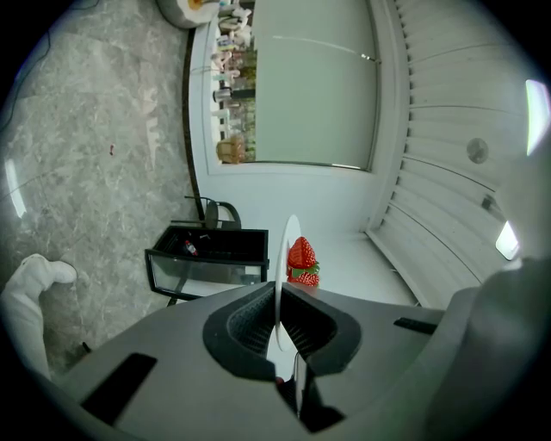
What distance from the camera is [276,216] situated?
1869 mm

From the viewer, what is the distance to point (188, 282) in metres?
1.16

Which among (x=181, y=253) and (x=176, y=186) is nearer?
(x=181, y=253)

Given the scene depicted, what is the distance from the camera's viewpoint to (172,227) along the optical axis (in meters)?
1.13

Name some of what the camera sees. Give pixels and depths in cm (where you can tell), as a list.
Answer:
- strawberries (301, 261): 14.0 cm
- fridge (211, 254): 128.2 cm
- plate (284, 251)

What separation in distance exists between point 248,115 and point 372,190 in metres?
2.05

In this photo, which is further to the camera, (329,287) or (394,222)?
(394,222)

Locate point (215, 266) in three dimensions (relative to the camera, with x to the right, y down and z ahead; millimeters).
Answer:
(-455, 348, 885)

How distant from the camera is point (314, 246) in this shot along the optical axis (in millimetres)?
1862

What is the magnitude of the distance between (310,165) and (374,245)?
172.9 cm

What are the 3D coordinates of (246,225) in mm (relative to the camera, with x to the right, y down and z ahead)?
(-452, 79, 1915)

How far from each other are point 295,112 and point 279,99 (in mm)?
260

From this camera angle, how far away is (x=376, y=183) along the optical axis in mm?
1669

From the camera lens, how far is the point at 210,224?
1405 mm

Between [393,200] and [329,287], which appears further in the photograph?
[393,200]

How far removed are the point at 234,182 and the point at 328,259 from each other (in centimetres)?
162.2

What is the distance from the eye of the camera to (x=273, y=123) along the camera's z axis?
4.614 feet

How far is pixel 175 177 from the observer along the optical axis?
1.22 m
